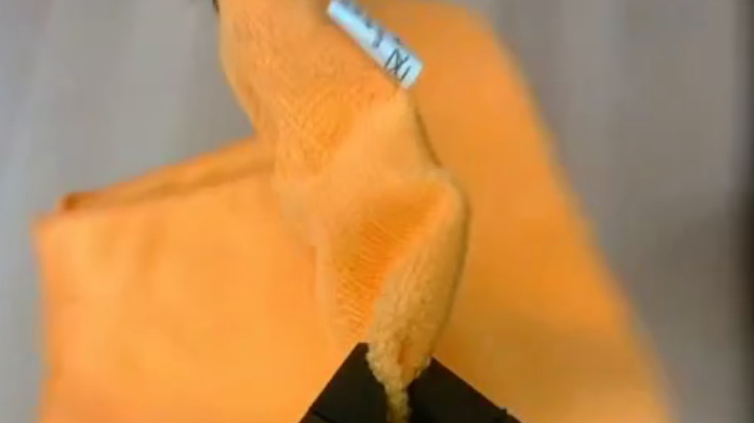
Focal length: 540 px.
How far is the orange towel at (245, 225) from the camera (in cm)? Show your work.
Actual size ≈ 24.8 cm
Endpoints: (35, 232), (578, 216)
Apparent size = √((578 − 35)² + (232 − 216)²) = 543 px
Depth = focal length × actual size ÷ apparent size = 540 × 24.8 ÷ 543 = 24.7 cm
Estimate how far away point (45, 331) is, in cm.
25.3
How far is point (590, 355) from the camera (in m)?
0.201
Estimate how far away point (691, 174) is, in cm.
21.1
